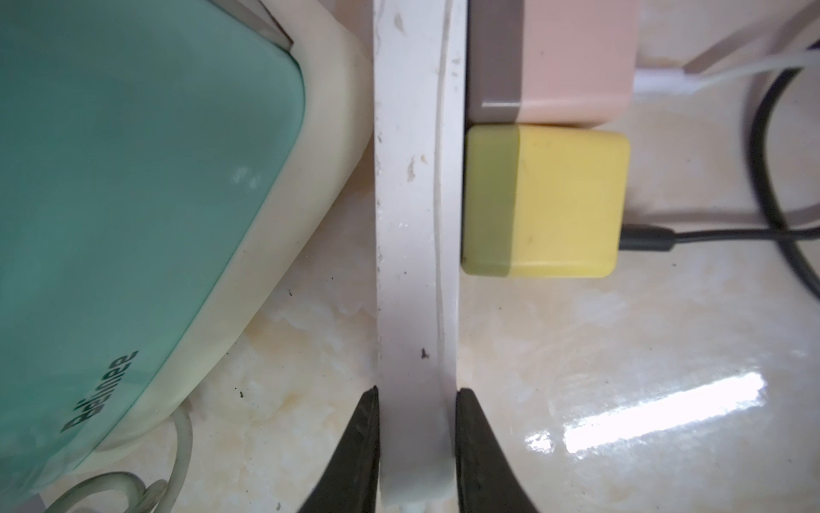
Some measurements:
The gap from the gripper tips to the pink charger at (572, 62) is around 10.5 cm.
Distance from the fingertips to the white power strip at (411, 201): 6.5 cm.
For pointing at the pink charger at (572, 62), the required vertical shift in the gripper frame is up.
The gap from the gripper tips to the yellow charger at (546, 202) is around 7.3 cm.
